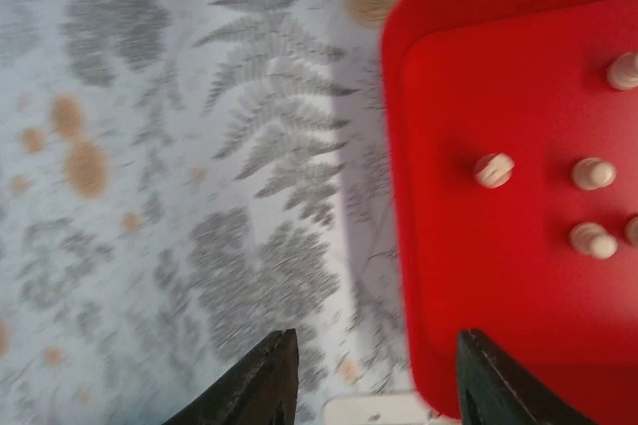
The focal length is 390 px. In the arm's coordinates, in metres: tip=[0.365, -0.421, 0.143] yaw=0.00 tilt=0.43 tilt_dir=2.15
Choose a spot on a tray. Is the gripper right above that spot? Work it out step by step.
Tray: pixel (452, 266)
Going straight down, the gripper lands at: (430, 254)
Gap right in the image ~ 0.012 m
Gap up in the image ~ -0.006 m
Image right, in the arm's axes = (cos(yaw), sin(yaw)) = (cos(0.00), sin(0.00)) = (1.000, 0.000)
Image up, in the arm's axes = (-sin(yaw), cos(yaw)) = (0.000, 1.000)
Move = gap right * image right + gap up * image up = 0.012 * (1.000, 0.000) + (-0.006) * (0.000, 1.000) = (0.012, -0.006) m
Goal = tip + move = (0.365, -0.421) + (0.012, -0.006) = (0.377, -0.427) m
Distance to move = sqrt(0.012**2 + (-0.006)**2) = 0.013 m
Lined up (within 0.02 m)? 0.013 < 0.02, so yes
